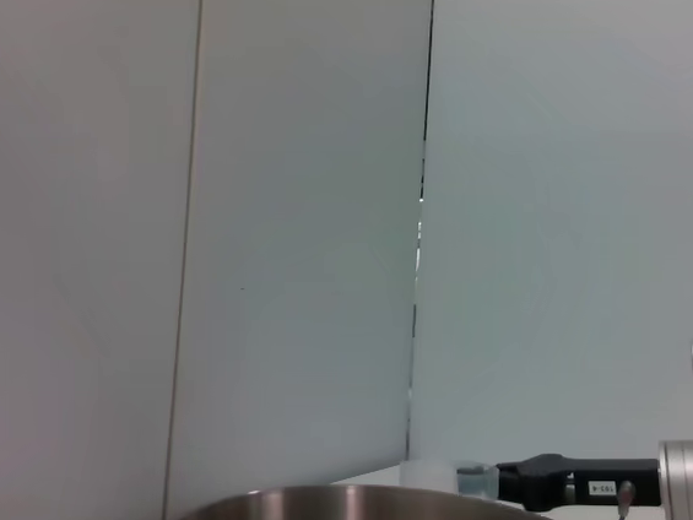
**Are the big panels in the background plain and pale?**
Yes, they are plain, pale panels with thin seams between them.

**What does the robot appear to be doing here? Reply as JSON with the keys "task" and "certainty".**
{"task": "possibly handling a whitish object near a shiny metal rim", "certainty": "low"}

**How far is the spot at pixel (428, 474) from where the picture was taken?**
Approx. 87.2 cm.

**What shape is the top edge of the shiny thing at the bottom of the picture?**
Its top edge is curved, like the rim of something round.

